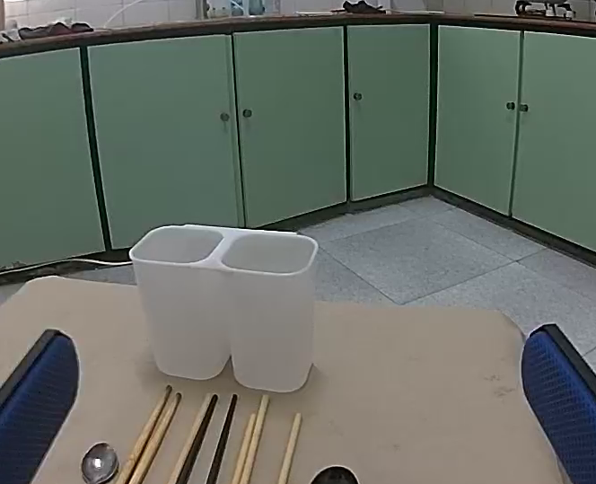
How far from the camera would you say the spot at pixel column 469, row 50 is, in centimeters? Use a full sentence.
The depth of the spot at pixel column 469, row 50 is 195.3 centimeters.

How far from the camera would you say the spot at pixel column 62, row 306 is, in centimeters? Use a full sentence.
The depth of the spot at pixel column 62, row 306 is 60.2 centimeters.

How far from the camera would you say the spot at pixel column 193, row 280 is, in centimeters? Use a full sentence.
The depth of the spot at pixel column 193, row 280 is 43.1 centimeters.

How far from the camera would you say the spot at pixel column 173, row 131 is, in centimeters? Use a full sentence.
The depth of the spot at pixel column 173, row 131 is 174.6 centimeters.

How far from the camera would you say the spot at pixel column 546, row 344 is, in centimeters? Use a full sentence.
The depth of the spot at pixel column 546, row 344 is 10.2 centimeters.

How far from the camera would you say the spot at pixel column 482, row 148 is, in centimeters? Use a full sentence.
The depth of the spot at pixel column 482, row 148 is 202.9 centimeters.

